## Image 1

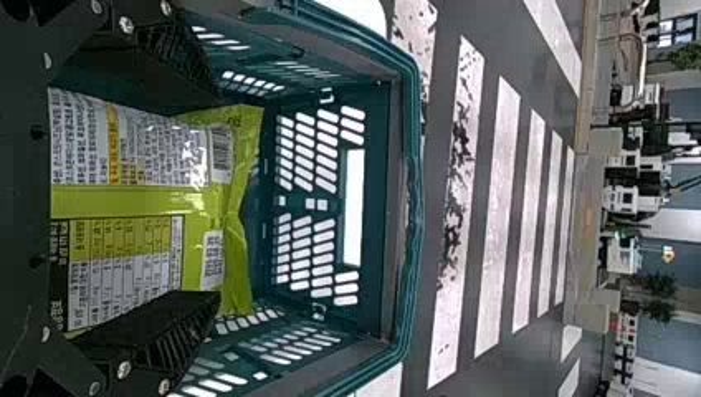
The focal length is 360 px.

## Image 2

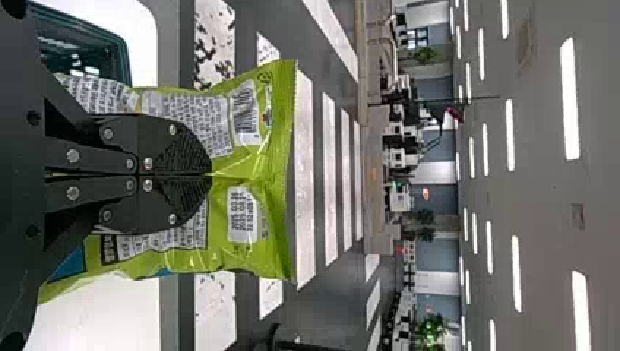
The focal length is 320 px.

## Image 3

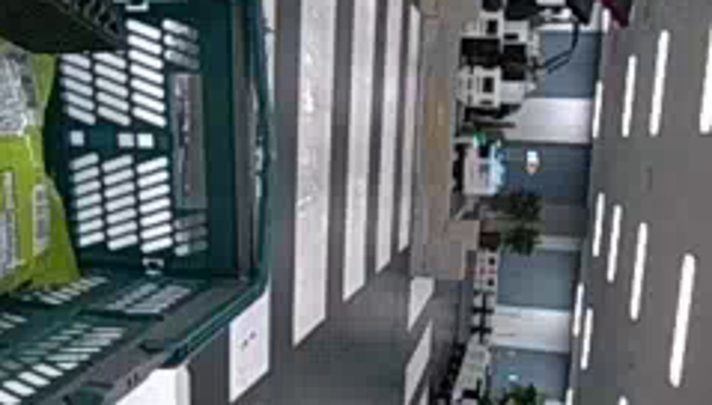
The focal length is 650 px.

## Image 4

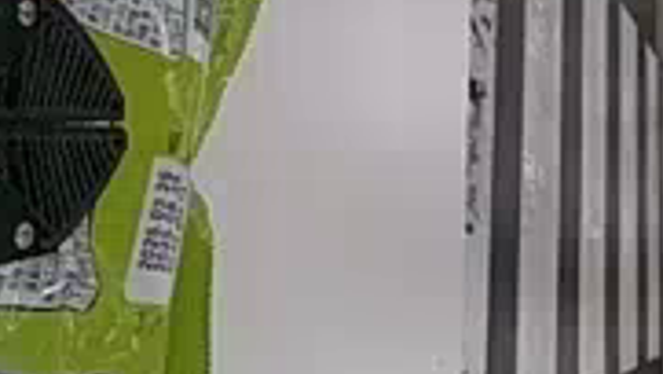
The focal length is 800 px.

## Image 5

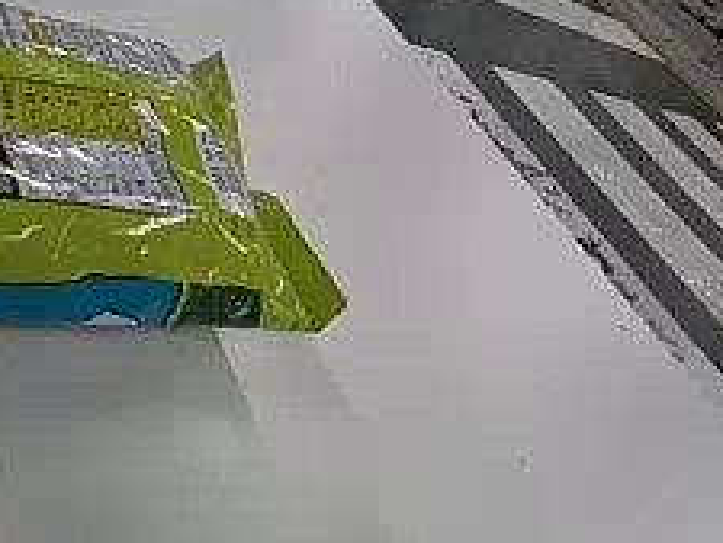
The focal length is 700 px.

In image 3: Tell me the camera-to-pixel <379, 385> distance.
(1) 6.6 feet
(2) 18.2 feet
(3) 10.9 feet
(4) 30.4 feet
2
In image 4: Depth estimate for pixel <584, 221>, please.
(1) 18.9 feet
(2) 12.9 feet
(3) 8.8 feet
2
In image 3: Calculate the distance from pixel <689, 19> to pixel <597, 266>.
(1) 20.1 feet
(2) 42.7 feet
1
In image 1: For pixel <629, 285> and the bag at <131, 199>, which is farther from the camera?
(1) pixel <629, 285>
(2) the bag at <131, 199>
1
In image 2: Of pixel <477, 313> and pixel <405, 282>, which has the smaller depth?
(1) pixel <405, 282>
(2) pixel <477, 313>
2
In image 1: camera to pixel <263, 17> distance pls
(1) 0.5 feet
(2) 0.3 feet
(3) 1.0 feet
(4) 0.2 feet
1
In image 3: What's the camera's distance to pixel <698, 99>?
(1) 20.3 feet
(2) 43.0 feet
1
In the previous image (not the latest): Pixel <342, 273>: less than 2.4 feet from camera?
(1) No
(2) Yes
2
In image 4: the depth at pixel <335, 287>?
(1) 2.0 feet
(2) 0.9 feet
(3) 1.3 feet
3
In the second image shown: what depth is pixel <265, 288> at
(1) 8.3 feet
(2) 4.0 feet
1
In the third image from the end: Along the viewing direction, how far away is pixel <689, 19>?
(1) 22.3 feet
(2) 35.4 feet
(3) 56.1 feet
1
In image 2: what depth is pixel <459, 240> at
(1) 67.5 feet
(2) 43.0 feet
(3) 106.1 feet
2
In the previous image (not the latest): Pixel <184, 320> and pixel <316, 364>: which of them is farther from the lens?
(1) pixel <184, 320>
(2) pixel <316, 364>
2
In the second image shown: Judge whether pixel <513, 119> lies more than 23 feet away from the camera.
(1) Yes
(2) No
2
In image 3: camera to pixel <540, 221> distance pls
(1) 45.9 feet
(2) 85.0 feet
1
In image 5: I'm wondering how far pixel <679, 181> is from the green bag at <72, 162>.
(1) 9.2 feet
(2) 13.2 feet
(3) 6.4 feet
2
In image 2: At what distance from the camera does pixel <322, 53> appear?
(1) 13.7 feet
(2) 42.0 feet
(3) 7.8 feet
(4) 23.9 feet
1
